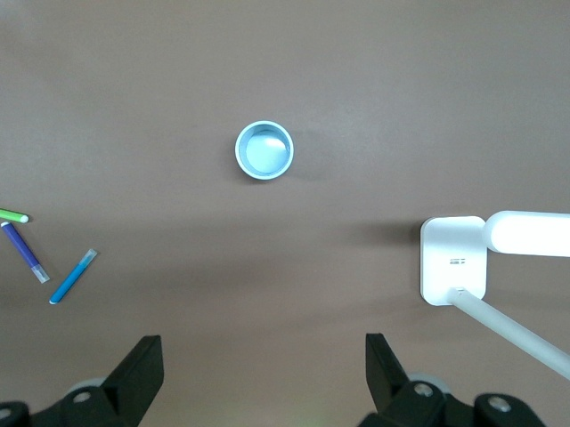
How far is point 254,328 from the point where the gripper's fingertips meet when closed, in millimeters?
534

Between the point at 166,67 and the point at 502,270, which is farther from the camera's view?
the point at 502,270

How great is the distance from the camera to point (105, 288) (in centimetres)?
66.2

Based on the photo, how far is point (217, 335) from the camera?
67.2 centimetres

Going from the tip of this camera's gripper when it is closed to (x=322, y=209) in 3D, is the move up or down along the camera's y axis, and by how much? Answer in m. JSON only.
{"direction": "up", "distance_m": 0.070}

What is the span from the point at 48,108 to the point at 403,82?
0.64 meters

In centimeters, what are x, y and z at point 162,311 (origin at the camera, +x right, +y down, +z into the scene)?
(-24.2, 18.9, 66.7)

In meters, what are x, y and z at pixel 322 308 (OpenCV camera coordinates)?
(0.069, 0.180, 0.664)

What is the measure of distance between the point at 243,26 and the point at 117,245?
0.46 metres

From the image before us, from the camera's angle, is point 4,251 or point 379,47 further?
point 4,251

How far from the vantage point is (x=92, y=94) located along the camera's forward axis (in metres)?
0.62

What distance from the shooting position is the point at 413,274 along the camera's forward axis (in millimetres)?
654

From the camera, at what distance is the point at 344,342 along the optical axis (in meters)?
0.67

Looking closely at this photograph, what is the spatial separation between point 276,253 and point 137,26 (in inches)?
18.70

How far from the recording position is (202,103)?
0.62 m

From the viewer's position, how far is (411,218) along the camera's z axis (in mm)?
641

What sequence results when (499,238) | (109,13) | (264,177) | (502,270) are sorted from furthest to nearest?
(502,270), (109,13), (264,177), (499,238)

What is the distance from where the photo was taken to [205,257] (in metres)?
0.65

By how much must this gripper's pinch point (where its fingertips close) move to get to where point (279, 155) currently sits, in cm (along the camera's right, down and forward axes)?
(-0.3, -16.7, 45.7)

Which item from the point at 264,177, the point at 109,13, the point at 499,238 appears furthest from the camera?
the point at 109,13

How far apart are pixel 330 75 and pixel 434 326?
0.52 metres

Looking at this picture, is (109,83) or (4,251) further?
(4,251)

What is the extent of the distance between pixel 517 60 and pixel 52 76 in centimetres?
83.1

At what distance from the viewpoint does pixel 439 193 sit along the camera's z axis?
0.64 m

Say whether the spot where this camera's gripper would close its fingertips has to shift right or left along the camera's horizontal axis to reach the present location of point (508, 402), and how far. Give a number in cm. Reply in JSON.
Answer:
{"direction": "right", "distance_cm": 7.1}

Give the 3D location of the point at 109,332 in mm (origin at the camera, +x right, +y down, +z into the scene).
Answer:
(-350, 232, 673)

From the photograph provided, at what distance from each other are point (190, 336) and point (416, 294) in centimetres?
44.7
